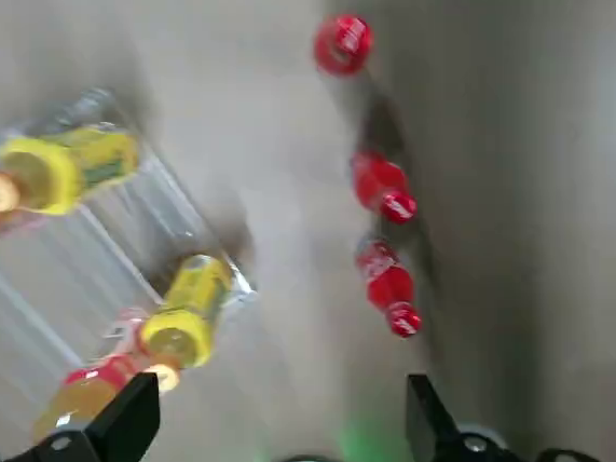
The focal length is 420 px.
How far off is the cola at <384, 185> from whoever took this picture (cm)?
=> I'd say 37 cm.
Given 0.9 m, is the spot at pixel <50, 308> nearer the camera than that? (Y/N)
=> Y
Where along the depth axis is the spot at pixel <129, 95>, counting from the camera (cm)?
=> I'd estimate 49 cm.
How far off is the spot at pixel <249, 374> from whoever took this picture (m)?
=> Depth: 0.62 m.
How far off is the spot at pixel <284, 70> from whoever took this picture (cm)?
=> The depth is 48 cm.
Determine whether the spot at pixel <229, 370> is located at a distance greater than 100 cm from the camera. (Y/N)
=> N
